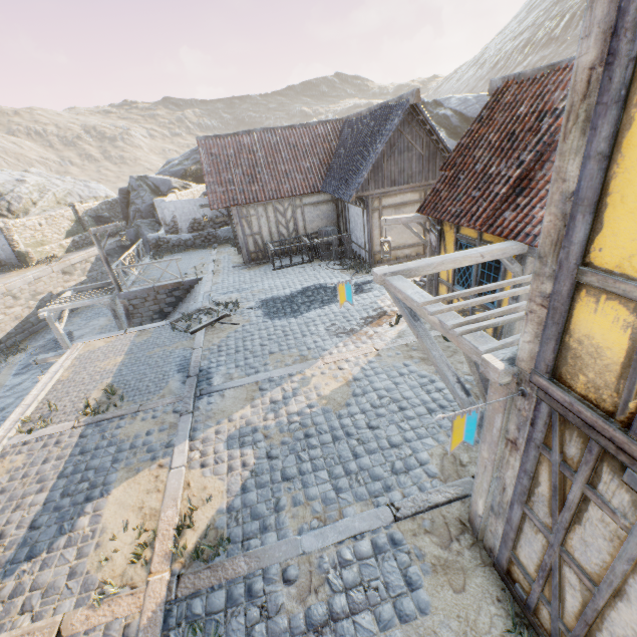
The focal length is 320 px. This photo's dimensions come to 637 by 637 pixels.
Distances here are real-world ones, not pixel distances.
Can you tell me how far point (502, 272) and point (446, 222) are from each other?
2275 mm

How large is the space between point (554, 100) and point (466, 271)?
376 cm

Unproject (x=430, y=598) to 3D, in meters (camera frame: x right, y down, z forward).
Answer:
(1.35, 3.37, 3.87)

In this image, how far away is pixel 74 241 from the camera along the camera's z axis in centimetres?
2602

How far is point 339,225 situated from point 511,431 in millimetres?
14975

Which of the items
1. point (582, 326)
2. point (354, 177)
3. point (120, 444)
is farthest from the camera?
point (354, 177)

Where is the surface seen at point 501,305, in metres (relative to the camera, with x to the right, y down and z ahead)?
(4.13, -0.30, 7.25)

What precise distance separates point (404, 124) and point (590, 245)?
11800 millimetres

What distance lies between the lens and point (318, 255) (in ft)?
51.1

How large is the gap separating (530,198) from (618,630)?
622 cm

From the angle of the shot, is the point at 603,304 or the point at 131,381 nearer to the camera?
the point at 603,304

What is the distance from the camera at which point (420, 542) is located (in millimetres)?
4415

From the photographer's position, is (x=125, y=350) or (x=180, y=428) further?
(x=125, y=350)

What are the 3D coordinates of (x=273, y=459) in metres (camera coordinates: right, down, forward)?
(-0.83, 2.59, 5.90)

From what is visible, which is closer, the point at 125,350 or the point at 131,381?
the point at 131,381

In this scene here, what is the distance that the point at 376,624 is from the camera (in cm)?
373

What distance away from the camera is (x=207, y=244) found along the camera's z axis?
2133cm

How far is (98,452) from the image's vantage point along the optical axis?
659cm

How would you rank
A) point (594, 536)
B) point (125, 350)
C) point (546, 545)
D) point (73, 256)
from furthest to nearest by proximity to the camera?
point (73, 256), point (125, 350), point (546, 545), point (594, 536)

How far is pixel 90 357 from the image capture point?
1019 cm

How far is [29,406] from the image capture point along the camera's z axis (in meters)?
8.21

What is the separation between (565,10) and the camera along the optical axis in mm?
73943

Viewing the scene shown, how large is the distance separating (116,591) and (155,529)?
81 centimetres
